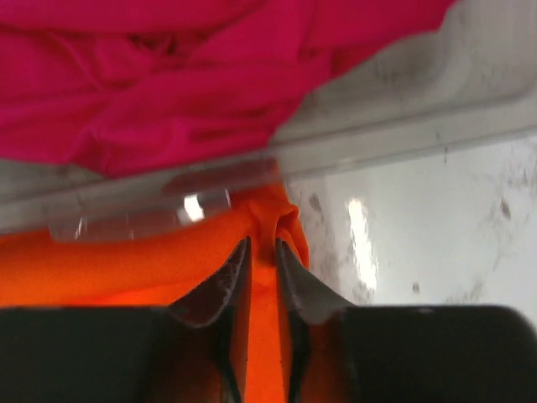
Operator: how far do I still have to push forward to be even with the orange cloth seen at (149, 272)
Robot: I'd say 5 millimetres.
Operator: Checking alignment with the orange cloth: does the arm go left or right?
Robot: My answer: left.
